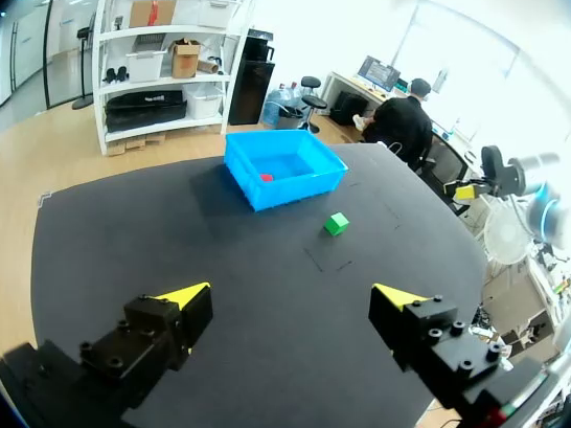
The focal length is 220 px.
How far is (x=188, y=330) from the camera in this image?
0.255 feet

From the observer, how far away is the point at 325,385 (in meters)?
0.227

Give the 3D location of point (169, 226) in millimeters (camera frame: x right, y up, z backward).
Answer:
(-191, -22, -328)

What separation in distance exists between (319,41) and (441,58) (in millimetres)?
1853

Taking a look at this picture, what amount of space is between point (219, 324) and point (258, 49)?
2.176 meters

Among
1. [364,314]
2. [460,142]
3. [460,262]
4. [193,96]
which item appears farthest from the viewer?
[460,142]

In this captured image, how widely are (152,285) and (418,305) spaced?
1.015 feet

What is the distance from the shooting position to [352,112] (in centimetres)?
279.6

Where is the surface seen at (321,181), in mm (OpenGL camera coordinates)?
(74, 67, -448)

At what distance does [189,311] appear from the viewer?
81mm

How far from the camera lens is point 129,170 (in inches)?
50.36

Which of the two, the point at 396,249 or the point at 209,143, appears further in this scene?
the point at 209,143

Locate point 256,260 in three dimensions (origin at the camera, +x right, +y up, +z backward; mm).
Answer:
(-45, -72, -337)

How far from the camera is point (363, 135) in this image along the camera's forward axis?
203.2cm

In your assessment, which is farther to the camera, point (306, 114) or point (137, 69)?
point (306, 114)

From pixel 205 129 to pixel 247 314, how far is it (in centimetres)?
196.9

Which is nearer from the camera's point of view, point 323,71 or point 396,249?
point 396,249

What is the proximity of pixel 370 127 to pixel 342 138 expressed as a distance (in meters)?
0.690

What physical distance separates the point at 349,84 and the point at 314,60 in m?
0.548

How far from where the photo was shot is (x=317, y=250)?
383 mm

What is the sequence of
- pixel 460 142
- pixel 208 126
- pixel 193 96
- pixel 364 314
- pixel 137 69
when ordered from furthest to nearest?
1. pixel 460 142
2. pixel 208 126
3. pixel 193 96
4. pixel 137 69
5. pixel 364 314

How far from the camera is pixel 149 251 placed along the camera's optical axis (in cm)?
28.7

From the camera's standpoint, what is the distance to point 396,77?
2288 millimetres
